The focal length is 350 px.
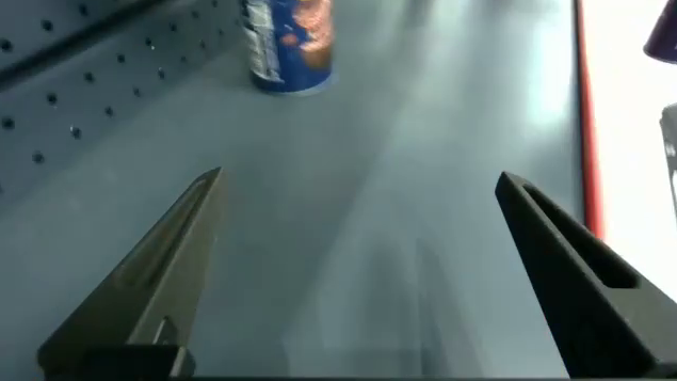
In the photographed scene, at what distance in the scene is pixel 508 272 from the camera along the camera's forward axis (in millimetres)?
163

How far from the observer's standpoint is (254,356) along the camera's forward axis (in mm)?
143

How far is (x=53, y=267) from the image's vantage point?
17.5cm

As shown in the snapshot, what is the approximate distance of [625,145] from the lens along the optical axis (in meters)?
0.229

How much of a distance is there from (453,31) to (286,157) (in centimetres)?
23.1

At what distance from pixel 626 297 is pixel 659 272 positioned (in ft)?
0.414

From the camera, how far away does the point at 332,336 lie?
0.147 meters

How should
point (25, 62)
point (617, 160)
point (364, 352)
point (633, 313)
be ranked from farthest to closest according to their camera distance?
point (617, 160) > point (25, 62) > point (364, 352) > point (633, 313)

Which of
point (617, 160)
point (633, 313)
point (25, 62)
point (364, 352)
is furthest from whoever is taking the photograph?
point (617, 160)

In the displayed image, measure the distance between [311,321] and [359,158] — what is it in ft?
0.352

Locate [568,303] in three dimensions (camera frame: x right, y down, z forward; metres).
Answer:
(0.060, 0.029, 0.090)

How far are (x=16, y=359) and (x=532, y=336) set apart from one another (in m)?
0.213

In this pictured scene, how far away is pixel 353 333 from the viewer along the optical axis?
0.485ft

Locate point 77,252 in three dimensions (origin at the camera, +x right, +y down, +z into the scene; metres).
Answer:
(-0.135, 0.032, 0.181)

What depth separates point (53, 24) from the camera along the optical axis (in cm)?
19.0

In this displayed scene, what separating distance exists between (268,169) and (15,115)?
128 mm

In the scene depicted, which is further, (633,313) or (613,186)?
(613,186)

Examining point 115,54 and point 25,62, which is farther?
point 115,54

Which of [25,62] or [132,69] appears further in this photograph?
[132,69]

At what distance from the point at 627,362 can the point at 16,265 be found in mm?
245

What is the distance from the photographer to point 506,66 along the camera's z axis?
11.54 inches

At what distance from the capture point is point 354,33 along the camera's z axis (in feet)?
1.137

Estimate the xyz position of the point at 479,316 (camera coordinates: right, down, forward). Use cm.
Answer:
(6.0, 5.4, 15.0)
